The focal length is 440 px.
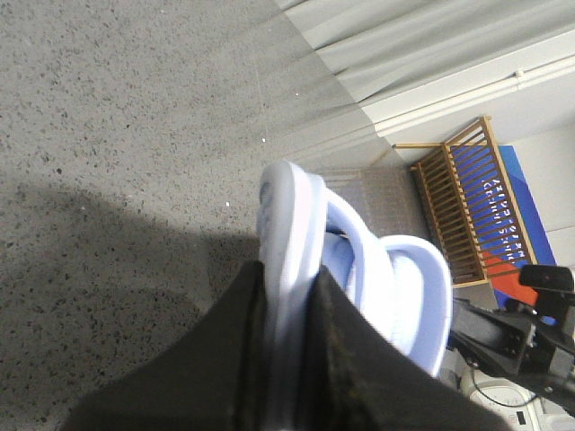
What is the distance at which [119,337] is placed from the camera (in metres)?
0.227

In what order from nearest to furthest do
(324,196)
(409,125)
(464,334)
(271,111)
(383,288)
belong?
(324,196), (383,288), (464,334), (271,111), (409,125)

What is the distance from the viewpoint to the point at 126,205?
0.258 meters

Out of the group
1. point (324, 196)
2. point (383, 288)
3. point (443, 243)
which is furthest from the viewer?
point (443, 243)

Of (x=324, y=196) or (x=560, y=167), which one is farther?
(x=560, y=167)

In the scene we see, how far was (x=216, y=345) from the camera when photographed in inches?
2.99

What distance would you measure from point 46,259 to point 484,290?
1.254 metres

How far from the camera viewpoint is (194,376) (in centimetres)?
6.5

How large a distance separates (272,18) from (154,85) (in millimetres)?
348

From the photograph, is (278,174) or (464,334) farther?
(464,334)

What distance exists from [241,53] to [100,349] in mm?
352

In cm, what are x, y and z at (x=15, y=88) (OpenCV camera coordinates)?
(-13.1, -5.2, 21.4)

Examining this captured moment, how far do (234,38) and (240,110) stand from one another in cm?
9.5

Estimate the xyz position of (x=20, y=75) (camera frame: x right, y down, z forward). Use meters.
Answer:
(-0.132, -0.059, 0.218)

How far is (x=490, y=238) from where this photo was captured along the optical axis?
4.051 ft

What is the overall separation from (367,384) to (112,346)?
0.629 ft

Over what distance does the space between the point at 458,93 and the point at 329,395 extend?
1.087 m

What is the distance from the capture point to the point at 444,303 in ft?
1.013

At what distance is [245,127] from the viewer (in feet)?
1.436

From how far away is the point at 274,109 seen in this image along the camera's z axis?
52.3cm

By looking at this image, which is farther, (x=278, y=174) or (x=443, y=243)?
(x=443, y=243)

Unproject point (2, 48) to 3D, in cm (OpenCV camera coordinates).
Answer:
(-13.8, -7.1, 21.3)

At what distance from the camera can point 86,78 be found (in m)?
0.258
